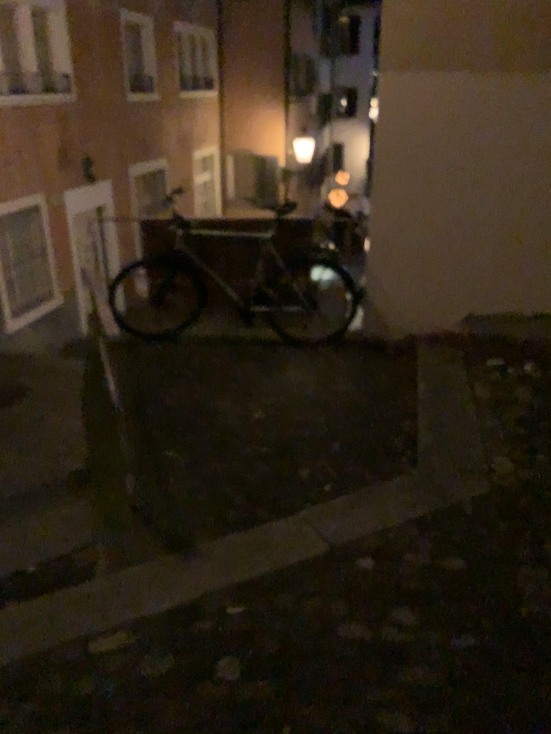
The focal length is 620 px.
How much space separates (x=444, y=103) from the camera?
3875mm

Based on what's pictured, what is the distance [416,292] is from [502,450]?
1.67 metres

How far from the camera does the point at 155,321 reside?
473 centimetres

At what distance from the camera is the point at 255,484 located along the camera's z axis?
2.96m

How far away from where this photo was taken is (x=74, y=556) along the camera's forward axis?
248 centimetres

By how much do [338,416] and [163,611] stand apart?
1.75m

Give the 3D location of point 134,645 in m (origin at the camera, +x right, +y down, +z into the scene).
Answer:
(-0.44, 0.89, 1.93)

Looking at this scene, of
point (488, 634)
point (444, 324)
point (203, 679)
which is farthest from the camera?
point (444, 324)

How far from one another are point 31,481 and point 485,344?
10.9 feet

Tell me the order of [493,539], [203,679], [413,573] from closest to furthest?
1. [203,679]
2. [413,573]
3. [493,539]

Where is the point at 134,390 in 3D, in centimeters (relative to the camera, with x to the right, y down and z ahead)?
(-88, 20, 392)

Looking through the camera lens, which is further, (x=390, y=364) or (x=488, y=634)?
(x=390, y=364)

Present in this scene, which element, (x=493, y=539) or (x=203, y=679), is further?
(x=493, y=539)

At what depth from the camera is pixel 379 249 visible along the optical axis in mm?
4316

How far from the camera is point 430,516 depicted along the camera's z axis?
8.24 feet

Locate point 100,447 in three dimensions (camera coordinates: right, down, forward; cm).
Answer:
(-91, 47, 325)

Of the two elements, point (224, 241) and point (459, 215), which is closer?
point (459, 215)

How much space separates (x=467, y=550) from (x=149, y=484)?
4.93 ft

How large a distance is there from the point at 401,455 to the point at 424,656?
4.35 feet

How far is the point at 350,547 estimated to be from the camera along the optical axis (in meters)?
2.34

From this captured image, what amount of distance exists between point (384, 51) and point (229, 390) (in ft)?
7.58

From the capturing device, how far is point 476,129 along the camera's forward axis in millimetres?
3893

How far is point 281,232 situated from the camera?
4574 millimetres
